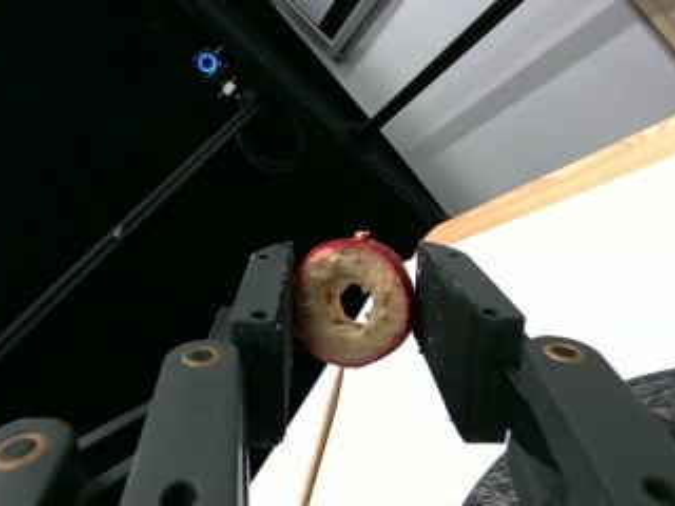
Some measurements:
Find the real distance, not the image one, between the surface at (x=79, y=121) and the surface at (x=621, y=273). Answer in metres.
1.35
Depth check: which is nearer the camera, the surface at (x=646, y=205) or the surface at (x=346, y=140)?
surface at (x=646, y=205)
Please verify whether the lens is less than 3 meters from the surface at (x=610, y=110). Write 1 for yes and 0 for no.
1
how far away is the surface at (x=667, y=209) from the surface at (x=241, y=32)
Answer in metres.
1.37
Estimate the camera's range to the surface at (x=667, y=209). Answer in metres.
0.29
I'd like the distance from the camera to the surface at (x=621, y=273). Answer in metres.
0.28
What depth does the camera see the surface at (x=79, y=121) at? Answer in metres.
1.23
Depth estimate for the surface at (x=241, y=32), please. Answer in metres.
1.39
